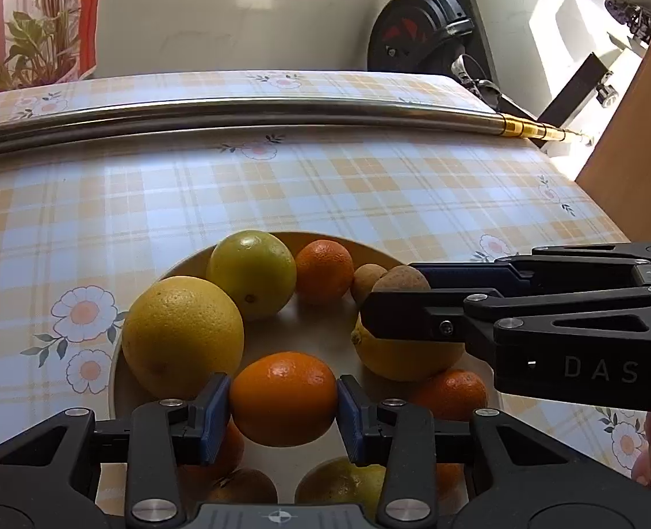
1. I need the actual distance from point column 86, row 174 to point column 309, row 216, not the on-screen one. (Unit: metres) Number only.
0.177
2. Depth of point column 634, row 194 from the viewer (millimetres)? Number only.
453
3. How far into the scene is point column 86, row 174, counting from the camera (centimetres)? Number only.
29.1
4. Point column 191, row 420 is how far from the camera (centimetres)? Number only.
10.3
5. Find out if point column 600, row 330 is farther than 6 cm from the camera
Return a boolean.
true
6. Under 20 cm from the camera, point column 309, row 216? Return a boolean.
false
